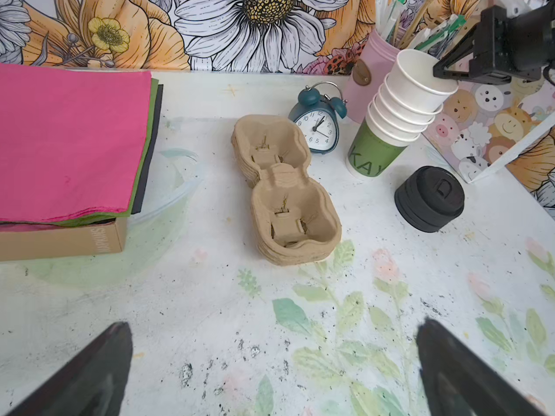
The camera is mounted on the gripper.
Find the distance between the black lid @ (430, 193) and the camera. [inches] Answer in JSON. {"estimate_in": 18.0}
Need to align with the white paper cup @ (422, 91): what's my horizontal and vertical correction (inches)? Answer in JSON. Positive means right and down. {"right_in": 7.7, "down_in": -0.1}
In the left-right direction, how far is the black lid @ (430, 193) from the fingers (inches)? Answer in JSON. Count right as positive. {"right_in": 9.7}
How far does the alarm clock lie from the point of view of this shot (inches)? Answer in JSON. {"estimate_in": 18.3}
